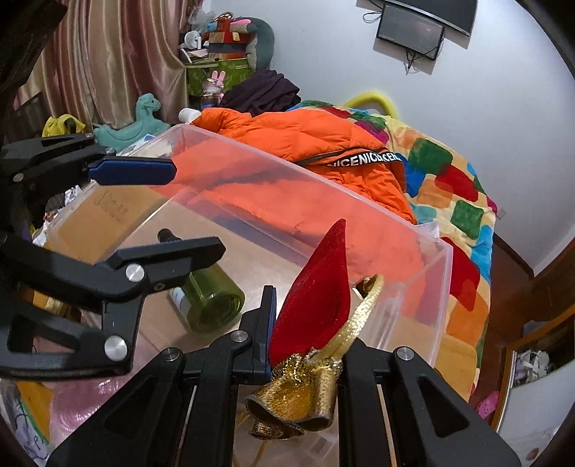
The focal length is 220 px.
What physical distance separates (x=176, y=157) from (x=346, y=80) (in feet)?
5.19

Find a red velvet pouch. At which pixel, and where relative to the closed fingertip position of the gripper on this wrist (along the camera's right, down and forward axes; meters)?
(317, 287), offset (0.011, -0.019, -0.050)

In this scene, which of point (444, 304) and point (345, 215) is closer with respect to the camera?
point (444, 304)

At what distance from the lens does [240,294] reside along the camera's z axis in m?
0.14

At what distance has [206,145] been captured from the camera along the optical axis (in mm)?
181

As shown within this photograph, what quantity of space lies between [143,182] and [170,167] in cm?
2.0

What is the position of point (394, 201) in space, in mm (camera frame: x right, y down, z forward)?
(161, -54, 290)

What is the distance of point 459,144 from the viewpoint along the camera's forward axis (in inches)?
43.06

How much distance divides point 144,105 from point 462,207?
194.9cm

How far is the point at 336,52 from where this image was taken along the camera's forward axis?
1.11 meters

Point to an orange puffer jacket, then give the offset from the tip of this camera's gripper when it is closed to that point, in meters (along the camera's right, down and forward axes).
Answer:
[317,140], offset (0.042, -0.161, 0.132)

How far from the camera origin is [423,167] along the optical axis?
61.0 cm

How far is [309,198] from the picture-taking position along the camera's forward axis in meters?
0.16

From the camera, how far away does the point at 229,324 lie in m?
0.15

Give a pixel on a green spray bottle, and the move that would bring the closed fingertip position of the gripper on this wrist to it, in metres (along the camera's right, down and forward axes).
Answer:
(212, 298), offset (-0.045, 0.000, -0.001)

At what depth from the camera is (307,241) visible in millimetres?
198

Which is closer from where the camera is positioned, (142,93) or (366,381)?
(366,381)

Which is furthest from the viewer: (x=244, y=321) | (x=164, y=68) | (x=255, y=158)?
(x=164, y=68)

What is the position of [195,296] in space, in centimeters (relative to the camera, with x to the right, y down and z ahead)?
(-5.5, 3.6, 12.9)

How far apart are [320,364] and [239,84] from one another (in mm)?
985

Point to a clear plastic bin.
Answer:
(436, 323)

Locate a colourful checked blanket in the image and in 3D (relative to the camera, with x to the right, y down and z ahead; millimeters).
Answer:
[455, 194], at (503, -130, 494)
